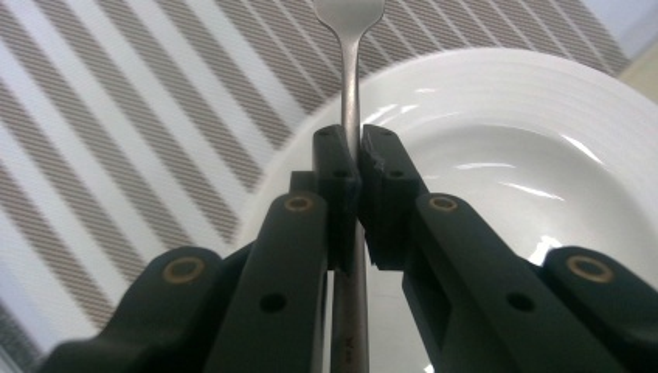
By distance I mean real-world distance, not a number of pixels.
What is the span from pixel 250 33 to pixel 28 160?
117 mm

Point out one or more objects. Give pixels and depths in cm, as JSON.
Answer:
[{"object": "plate", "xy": [505, 146], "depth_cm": 14.8}, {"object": "metal fork", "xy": [354, 70], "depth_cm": 12.1}, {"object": "striped placemat", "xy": [117, 117], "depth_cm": 15.5}]

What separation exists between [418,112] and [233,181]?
8.7 centimetres

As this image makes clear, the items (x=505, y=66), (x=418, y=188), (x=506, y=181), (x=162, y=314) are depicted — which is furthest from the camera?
(x=506, y=181)

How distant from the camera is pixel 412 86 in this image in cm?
13.2

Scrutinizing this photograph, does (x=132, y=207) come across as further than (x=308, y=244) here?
Yes

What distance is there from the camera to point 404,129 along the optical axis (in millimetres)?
135

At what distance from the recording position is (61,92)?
0.15 meters

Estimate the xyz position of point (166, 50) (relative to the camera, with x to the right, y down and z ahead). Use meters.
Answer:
(-0.078, -0.065, 0.160)

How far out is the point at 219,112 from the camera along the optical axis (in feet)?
0.52

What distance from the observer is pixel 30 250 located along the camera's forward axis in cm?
14.7

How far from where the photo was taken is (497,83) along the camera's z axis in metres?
0.14

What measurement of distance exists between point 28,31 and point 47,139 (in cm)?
5.2

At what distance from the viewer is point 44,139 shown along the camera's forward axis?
0.499 feet

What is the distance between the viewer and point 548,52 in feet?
0.57

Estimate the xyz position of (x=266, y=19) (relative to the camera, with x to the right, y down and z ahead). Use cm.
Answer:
(-3.1, -8.2, 16.5)

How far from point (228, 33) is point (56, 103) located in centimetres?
8.5

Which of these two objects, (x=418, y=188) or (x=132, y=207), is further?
(x=132, y=207)
